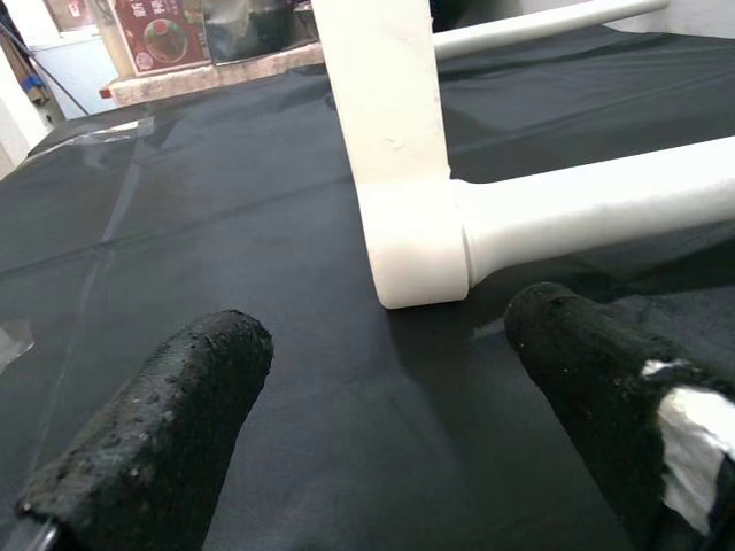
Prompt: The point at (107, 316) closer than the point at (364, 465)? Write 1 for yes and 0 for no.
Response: 0

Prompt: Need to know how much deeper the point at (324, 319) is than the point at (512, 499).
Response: Looks like 73 millimetres.

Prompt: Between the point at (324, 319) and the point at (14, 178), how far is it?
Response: Around 432 millimetres, point to point.

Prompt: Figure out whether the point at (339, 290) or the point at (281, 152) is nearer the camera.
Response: Looks like the point at (339, 290).

